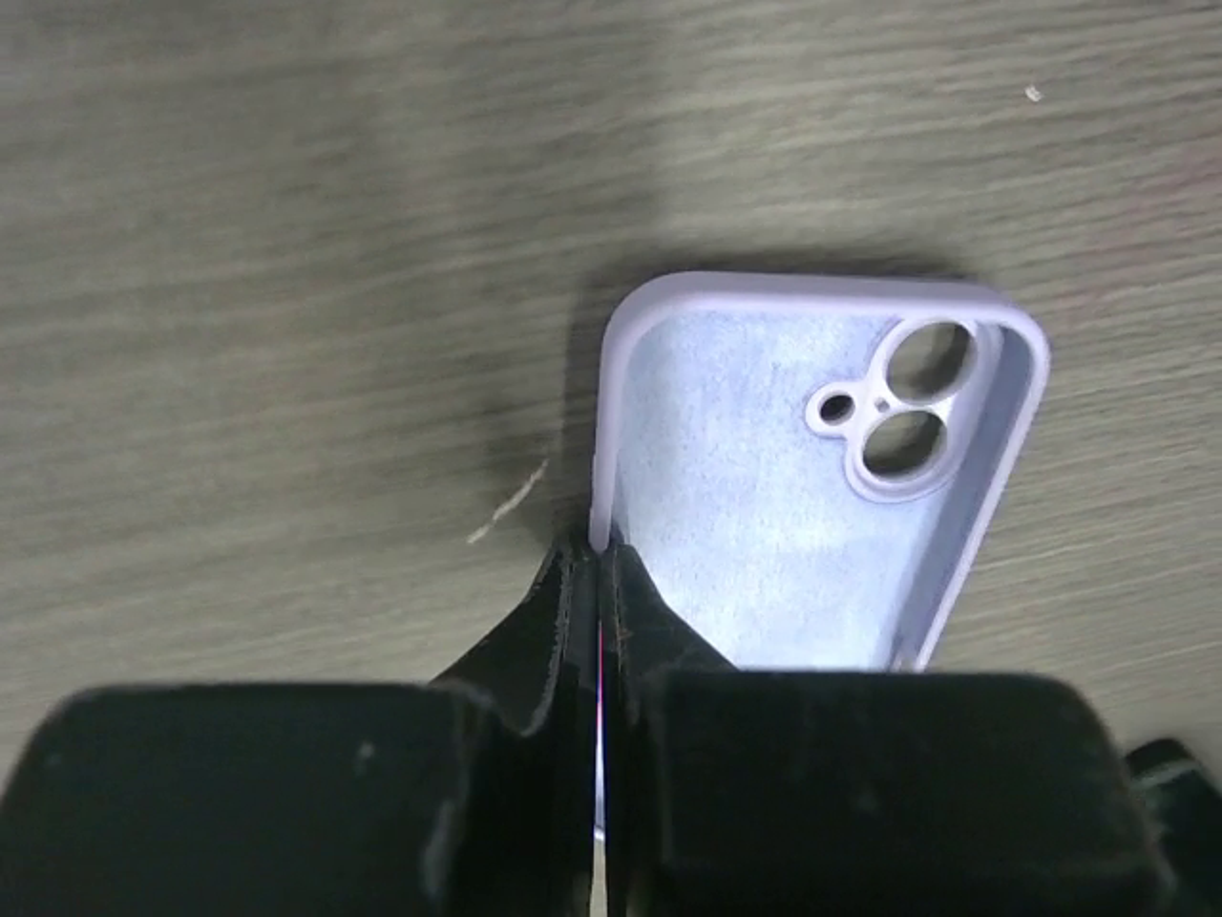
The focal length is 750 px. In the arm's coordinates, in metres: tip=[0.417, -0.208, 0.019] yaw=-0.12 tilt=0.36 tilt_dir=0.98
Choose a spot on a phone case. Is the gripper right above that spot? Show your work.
Phone case: pixel (808, 554)
Where the gripper would land: (593, 543)
Error right in the image ≈ 0.046 m
Error up in the image ≈ -0.007 m
Image right, in the arm's axes = (cos(yaw), sin(yaw)) = (cos(-0.12), sin(-0.12)) = (0.993, -0.120)
Image up, in the arm's axes = (-sin(yaw), cos(yaw)) = (0.120, 0.993)
Move = error right * image right + error up * image up = 0.046 * (0.993, -0.120) + (-0.007) * (0.120, 0.993) = (0.045, -0.012) m
Target = tip + move = (0.417, -0.208) + (0.045, -0.012) = (0.462, -0.220) m
Length of the move = sqrt(0.045^2 + (-0.012)^2) = 0.047 m
Lined up (within 0.02 m)? 0.047 >= 0.02, so no
